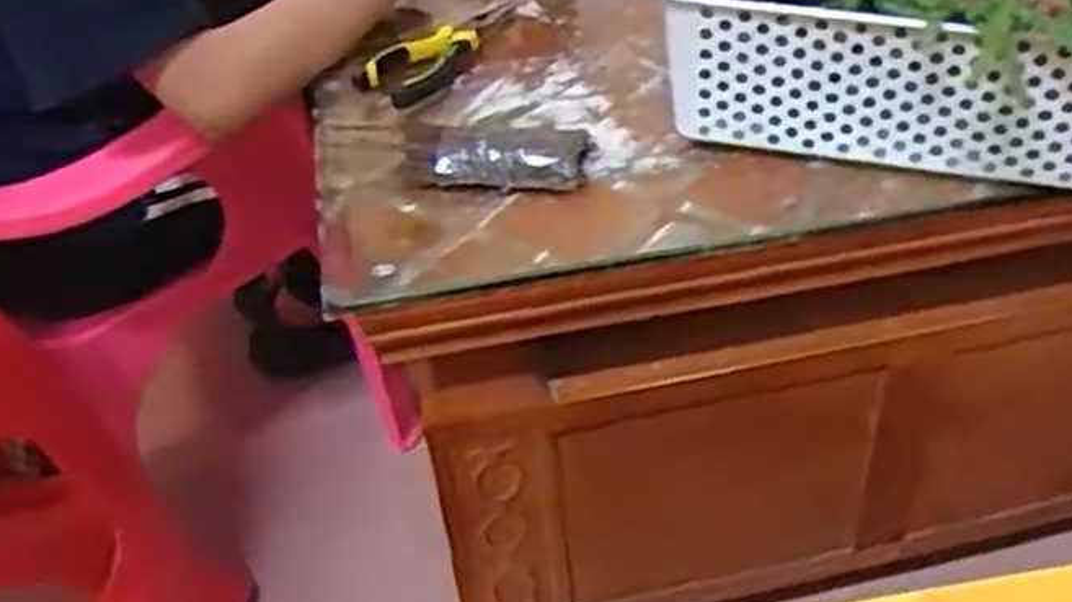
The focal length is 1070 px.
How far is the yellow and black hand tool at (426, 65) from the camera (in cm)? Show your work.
Edge pixels: (358, 87), (479, 33)
Physical span parallel to the image plane: about 9.7 cm
Span in pixels = sqrt((479 - 358)^2 + (87 - 33)^2) = 133 px
Distance = focal length * physical span / span in pixels = 1070 * 9.7 / 133 = 78.0 cm
